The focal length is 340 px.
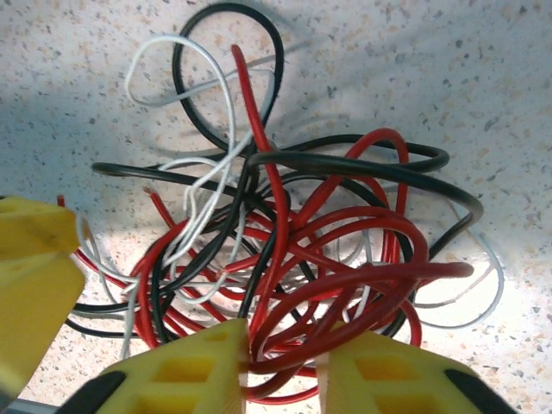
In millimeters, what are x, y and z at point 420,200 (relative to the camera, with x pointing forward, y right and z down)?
(123, 52, -4)

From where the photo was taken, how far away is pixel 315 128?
0.130 meters

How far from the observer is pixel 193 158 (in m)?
0.150

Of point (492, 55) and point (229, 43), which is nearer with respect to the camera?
point (492, 55)

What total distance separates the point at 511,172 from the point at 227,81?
109mm

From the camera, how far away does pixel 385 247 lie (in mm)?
126

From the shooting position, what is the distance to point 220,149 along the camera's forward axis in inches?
5.79

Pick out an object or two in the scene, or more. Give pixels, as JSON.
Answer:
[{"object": "cables", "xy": [302, 241]}]

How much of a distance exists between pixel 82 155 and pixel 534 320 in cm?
21.4

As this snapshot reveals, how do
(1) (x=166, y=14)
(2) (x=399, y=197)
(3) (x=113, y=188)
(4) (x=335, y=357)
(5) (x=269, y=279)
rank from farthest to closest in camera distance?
(3) (x=113, y=188)
(1) (x=166, y=14)
(2) (x=399, y=197)
(5) (x=269, y=279)
(4) (x=335, y=357)

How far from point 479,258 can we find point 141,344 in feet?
0.592

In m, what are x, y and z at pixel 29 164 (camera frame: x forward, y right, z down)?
(0.194, -0.144, -0.027)

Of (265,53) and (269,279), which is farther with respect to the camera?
(265,53)

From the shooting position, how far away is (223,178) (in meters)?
0.126

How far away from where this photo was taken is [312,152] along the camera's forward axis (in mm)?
133

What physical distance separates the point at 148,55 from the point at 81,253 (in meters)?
0.114

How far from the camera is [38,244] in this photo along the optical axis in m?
0.139

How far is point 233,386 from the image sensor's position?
0.060 m
